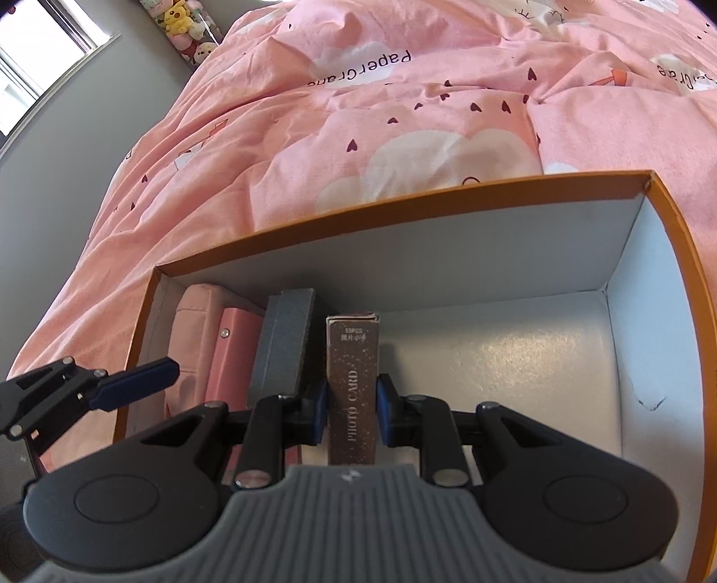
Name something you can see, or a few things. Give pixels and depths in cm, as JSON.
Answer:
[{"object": "bed", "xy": [359, 112], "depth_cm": 29.9}]

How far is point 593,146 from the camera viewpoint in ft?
0.590

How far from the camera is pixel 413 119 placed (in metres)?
0.273

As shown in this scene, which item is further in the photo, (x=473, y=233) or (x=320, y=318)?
(x=320, y=318)

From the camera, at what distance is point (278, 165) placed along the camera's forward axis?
31.1 cm

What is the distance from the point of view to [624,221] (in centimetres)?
12.2

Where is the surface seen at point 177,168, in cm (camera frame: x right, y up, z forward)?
(-23.3, 17.6, 37.6)

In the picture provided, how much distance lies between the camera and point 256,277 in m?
0.207

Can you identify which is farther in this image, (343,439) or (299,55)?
(299,55)

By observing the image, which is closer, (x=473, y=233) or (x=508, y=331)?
(x=473, y=233)

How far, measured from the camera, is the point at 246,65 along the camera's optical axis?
17.42 inches

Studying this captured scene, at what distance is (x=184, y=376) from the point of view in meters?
0.191

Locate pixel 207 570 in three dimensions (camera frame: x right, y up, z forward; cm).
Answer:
(-2.1, -3.8, 3.3)

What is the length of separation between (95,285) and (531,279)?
394 millimetres

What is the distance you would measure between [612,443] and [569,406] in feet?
0.134

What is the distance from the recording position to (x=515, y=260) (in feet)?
0.555

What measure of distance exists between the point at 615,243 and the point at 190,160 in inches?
16.32

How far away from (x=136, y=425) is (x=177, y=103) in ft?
2.523
